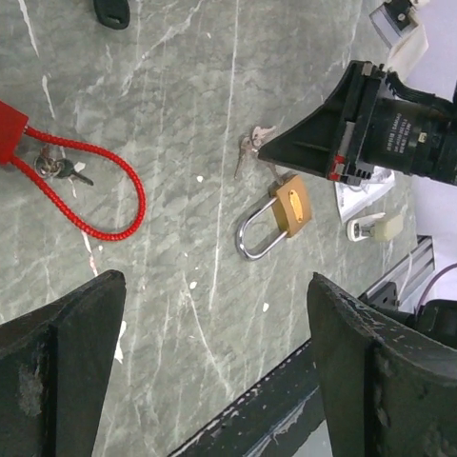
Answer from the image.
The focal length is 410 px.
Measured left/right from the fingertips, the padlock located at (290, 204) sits 67 millimeters to the right.
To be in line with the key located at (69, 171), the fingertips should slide 107 millimeters to the left.
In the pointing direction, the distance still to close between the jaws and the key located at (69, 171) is 128 millimeters.
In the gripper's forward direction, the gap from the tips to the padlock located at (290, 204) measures 222 millimeters.
